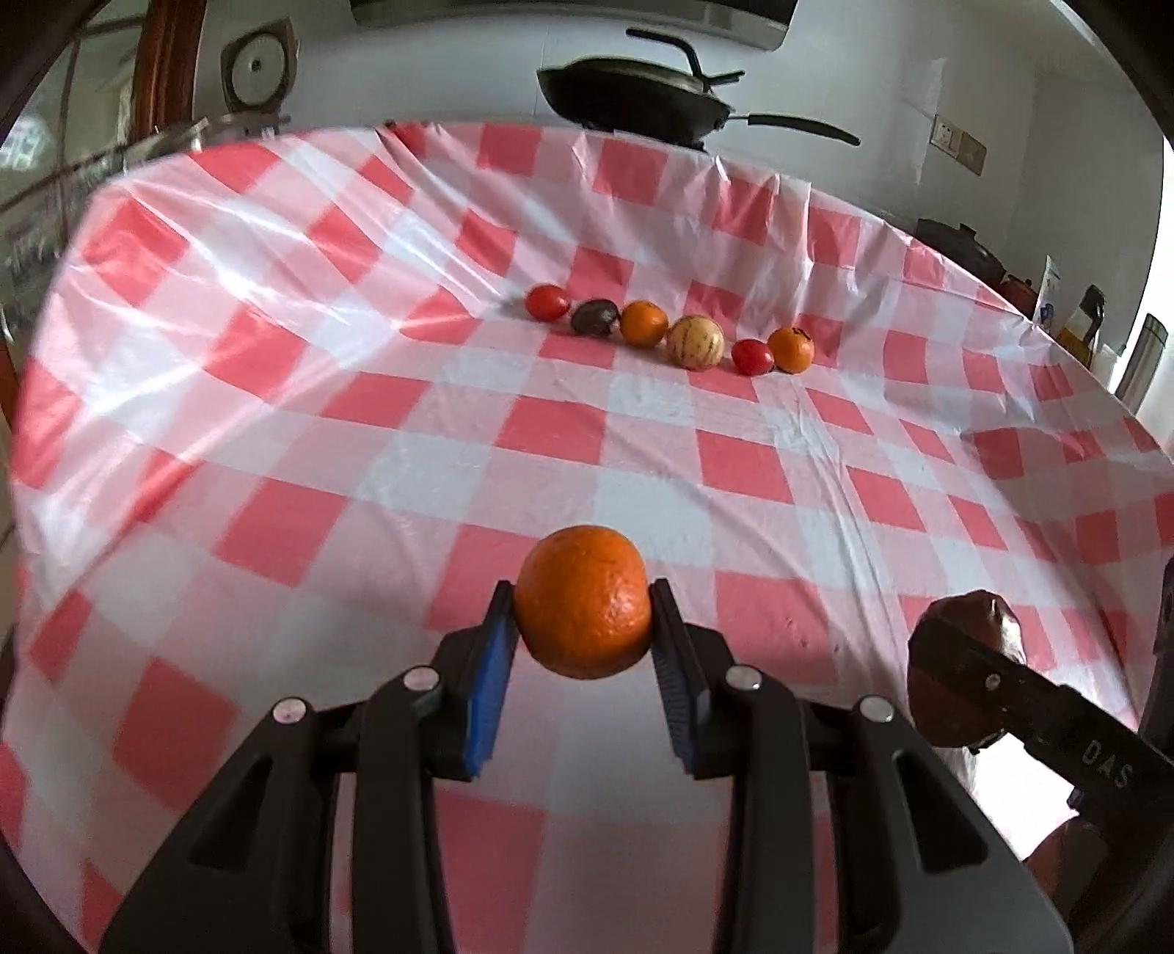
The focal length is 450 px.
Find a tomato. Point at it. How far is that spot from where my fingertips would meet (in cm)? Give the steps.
Where the fingertips would meet: pixel (586, 601), depth: about 13.1 cm
Tomato: pixel (548, 303), depth: about 35.4 cm
Forward = object depth - fingertip depth = 35.4 - 13.1 = 22.3 cm
Right of the fingertips: about -3.2 cm
Down from the fingertips: about -18.5 cm
Distance = sqrt(forward^2 + right^2 + down^2) = sqrt(22.3^2 + (-3.2)^2 + (-18.5)^2) = 29.2 cm
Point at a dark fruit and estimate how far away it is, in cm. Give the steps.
Position in the image: (593, 315)
Opposite edges: (569, 318), (618, 318)
Size in the image = 618 - 569 = 49 px
Real size: about 3.9 cm
Distance = focal length * real size / size in the image = 450 * 3.9 / 49 = 35.8 cm
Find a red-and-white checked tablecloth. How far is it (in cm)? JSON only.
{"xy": [409, 470], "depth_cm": 21.3}
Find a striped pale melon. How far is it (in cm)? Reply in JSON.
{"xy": [696, 341], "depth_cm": 31.7}
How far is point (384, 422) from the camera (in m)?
0.24
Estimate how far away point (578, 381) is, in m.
0.30
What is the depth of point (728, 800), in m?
0.12
